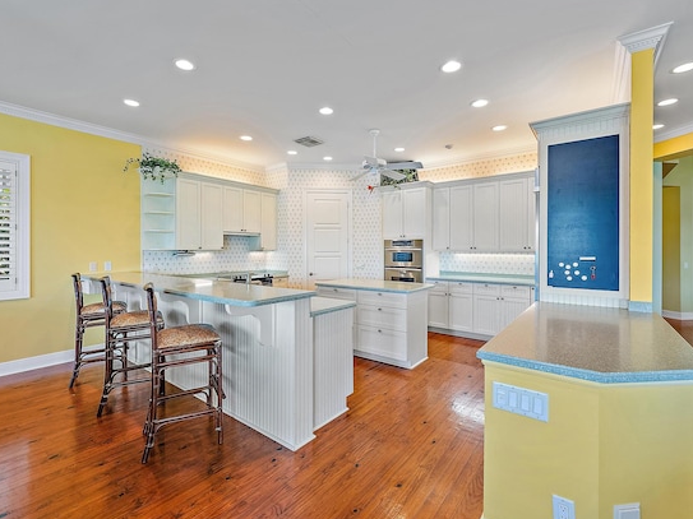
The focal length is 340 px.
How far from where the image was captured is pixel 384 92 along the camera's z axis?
349 cm

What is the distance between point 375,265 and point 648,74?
4.43m

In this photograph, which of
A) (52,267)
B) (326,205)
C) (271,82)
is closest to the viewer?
(271,82)

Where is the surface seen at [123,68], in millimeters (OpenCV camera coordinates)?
(-1971, -1685, 2900)

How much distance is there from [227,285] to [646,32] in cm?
369

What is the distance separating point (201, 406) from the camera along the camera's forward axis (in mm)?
2935

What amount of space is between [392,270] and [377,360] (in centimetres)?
226

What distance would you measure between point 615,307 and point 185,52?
12.6ft

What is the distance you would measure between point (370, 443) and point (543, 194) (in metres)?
2.35

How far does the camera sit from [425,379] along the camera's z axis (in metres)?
3.66

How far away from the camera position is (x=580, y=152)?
265 cm

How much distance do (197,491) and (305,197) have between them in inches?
201

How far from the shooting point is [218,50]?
2.67 meters

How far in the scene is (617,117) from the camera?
99.0 inches

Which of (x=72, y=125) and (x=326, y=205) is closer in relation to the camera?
(x=72, y=125)

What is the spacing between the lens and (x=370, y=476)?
6.91 ft

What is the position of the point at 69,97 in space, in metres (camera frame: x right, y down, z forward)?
(-2.90, -1.69, 3.42)

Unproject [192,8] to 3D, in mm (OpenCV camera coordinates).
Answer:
(-1019, -1654, 2183)

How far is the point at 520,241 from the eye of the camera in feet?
17.0

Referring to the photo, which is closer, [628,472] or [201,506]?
[628,472]

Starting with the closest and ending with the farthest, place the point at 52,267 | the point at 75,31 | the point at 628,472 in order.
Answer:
the point at 628,472 < the point at 75,31 < the point at 52,267

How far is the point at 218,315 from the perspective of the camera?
9.16ft

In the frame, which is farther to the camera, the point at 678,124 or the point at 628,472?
the point at 678,124
